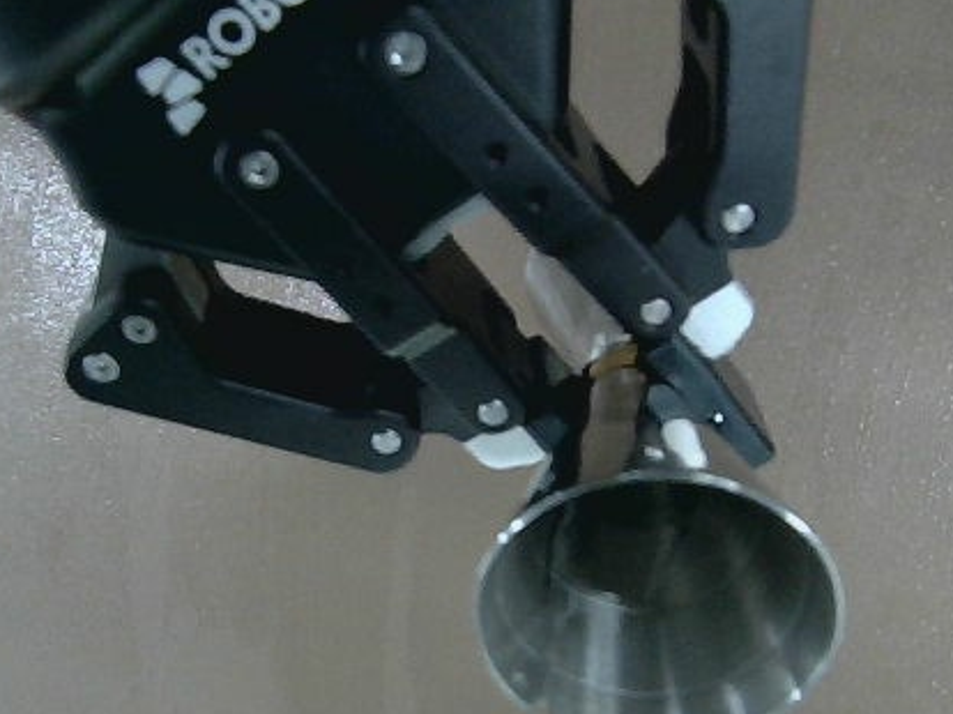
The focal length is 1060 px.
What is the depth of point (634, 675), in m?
0.156
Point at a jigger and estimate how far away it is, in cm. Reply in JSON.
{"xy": [659, 620], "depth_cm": 16.1}
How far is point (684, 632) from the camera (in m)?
0.158
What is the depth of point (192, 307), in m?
0.170
